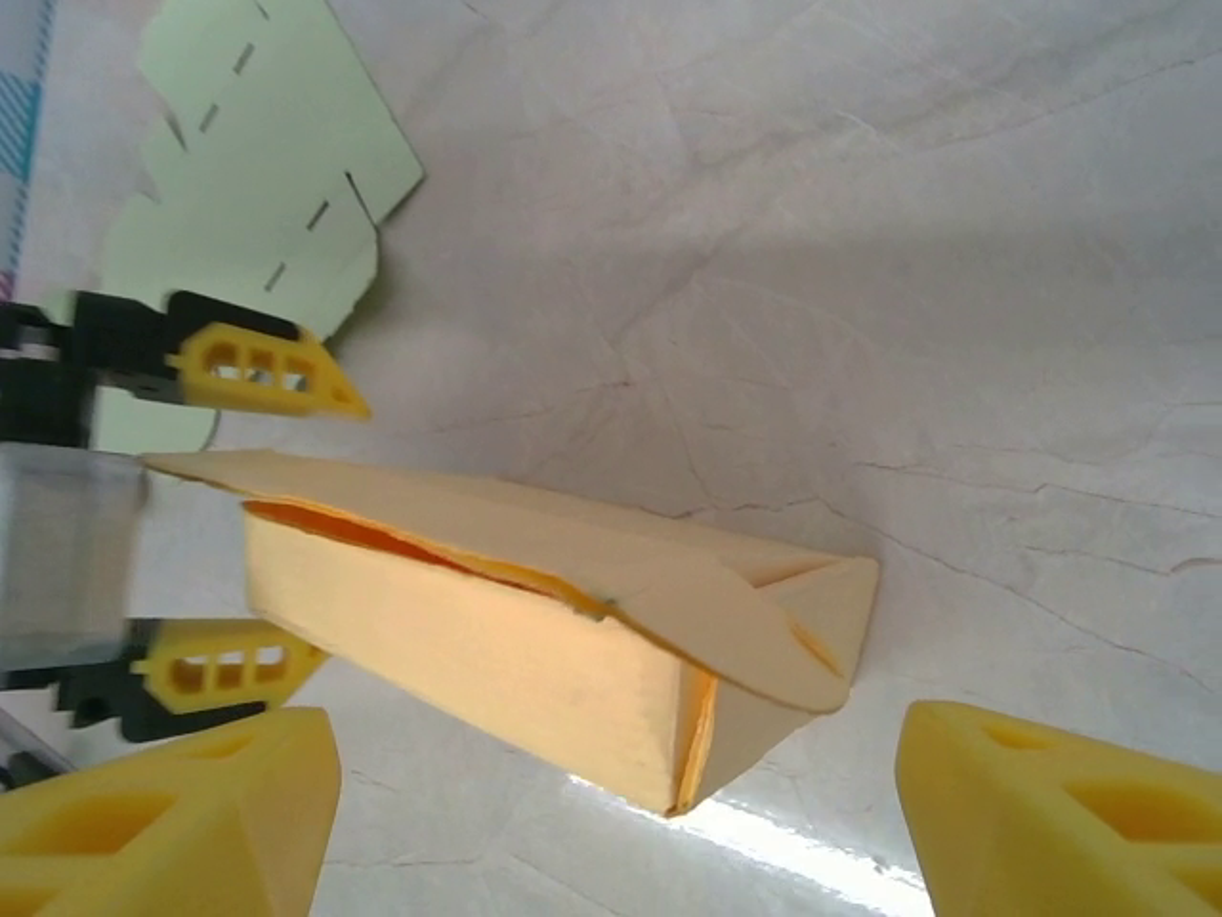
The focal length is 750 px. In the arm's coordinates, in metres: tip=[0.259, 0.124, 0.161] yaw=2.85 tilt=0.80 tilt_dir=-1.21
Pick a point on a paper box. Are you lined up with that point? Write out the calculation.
Paper box: at (711, 635)
Where the gripper would land if it went straight down: (891, 642)
Error right in the image: about 0.003 m
Error up in the image: about 0.011 m
Image right, in the arm's axes = (cos(yaw), sin(yaw)) = (cos(2.85), sin(2.85)) = (-0.958, 0.287)
Image up, in the arm's axes = (-sin(yaw), cos(yaw)) = (-0.287, -0.958)
Move = error right * image right + error up * image up = 0.003 * (-0.958, 0.287) + 0.011 * (-0.287, -0.958) = (-0.006, -0.010) m
Target = tip + move = (0.259, 0.124) + (-0.006, -0.010) = (0.253, 0.114) m
Length of the move = sqrt((-0.006)^2 + (-0.010)^2) = 0.012 m
Lined up (within 0.02 m)? 0.012 < 0.02, so yes
